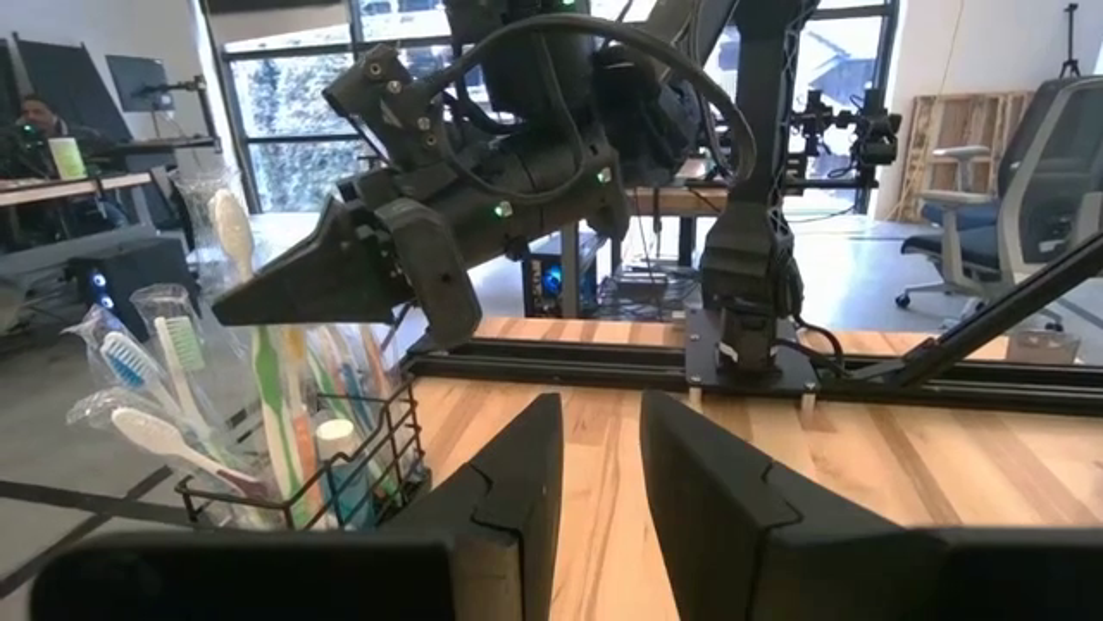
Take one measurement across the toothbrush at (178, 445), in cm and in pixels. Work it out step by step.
Real span ~ 7.8 cm
Opposite edges: (113, 415), (265, 486)
Apparent span = sqrt((265 - 113)**2 + (486 - 415)**2) = 168 px
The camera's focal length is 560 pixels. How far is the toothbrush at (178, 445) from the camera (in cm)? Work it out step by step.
Distance from the camera = focal length * real span / apparent span = 560 * 7.8 / 168 = 26.0 cm
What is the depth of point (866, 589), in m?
0.042
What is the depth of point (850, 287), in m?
3.129
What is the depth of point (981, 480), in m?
0.425
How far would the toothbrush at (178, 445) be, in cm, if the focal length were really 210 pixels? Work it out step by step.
Distance from the camera = focal length * real span / apparent span = 210 * 7.8 / 168 = 9.8 cm
